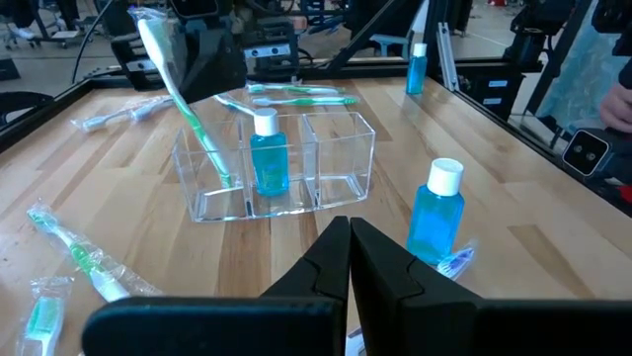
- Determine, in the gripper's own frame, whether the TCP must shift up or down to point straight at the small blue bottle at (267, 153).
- down
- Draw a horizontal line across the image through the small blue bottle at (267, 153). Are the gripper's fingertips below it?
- yes
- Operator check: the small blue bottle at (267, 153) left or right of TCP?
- left
